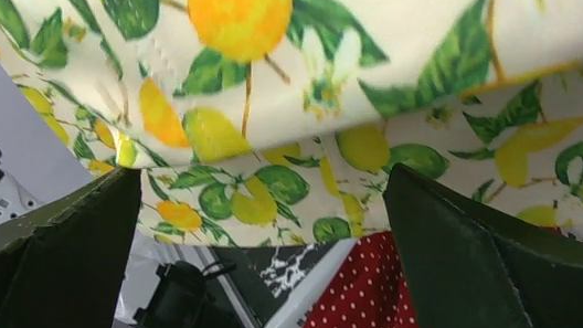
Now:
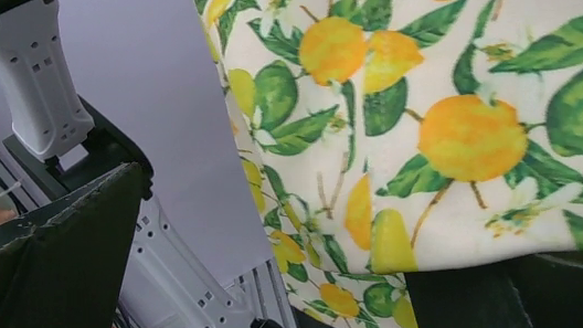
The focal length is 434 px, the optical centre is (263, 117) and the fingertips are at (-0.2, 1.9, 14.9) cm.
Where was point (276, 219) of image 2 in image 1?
[85, 147]
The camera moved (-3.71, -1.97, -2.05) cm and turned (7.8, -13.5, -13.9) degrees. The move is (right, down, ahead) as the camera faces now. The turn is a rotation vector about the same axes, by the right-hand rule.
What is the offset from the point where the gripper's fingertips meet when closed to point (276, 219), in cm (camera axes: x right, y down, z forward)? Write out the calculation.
Same point in image 1: (85, 147)
Lens distortion: small
With the camera's turn undone = (85, 147) rotated by (-7.8, 13.5, 13.9) degrees = (185, 173)
Shift in x = 185 - 276 = -91 px
Pixels from centre = 185 - 263 = -78 px
Depth = (focal length × move right - pixels from centre × move ahead) / shift = (434 × (-3.71) - (-78) × (-2.05)) / (-91) = (-1610.14 - 159.9) / (-91) = -1770.04 / (-91) = 19.5 cm
Right of the camera = (x - centre x) × depth / focal length = (276 - 263) × 19.5 / 434 = 0.6 cm
Down from the camera = (y - centre y) × depth / focal length = (219 - 117) × 19.5 / 434 = 4.6 cm
From the fingertips = (right, down, depth) - fingertips = (0.6, 4.6, 19.5) - (-0.2, 1.9, 14.9) = (0.8, 2.7, 4.6) cm
Would closing now pinch that exact spot? no
